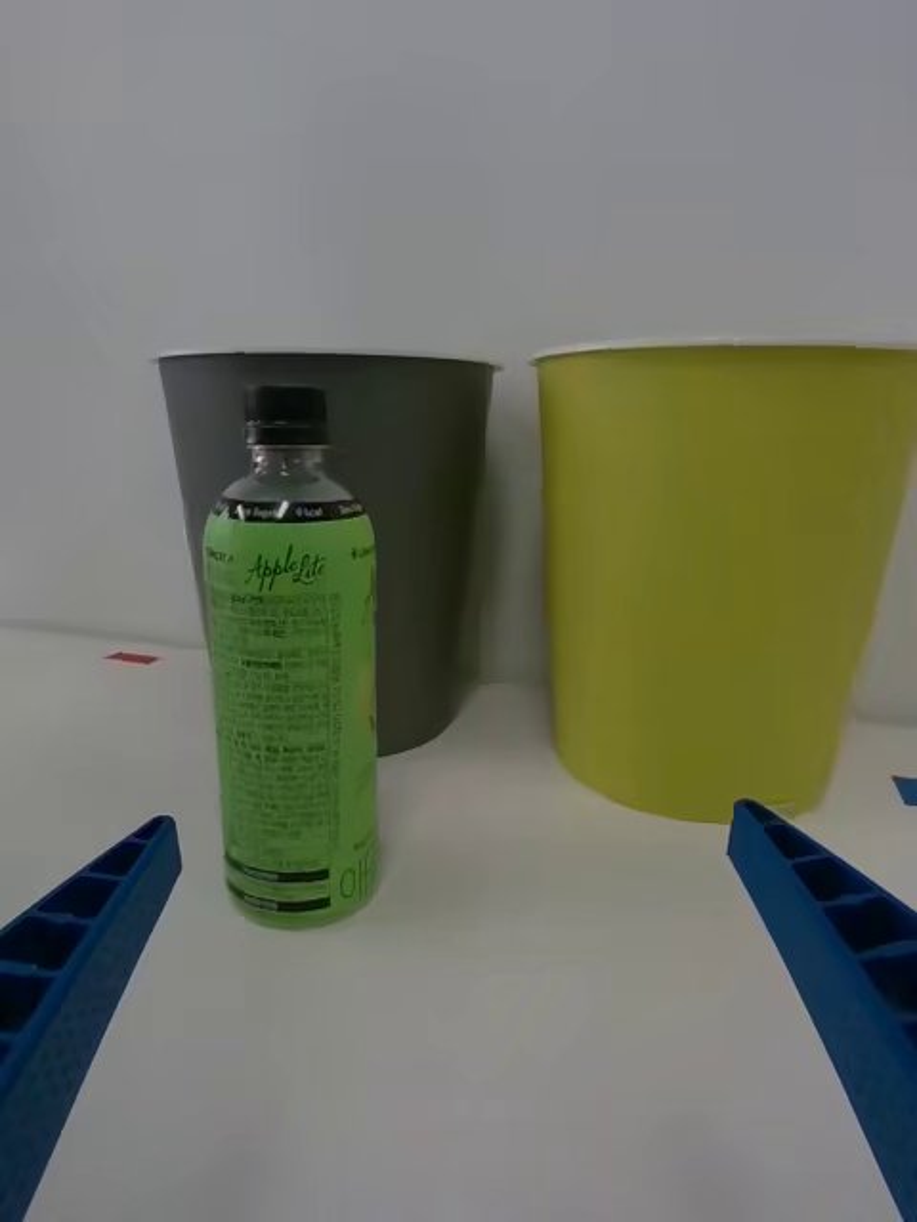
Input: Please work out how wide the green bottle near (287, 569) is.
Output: Around 5.9 cm, I'd say.
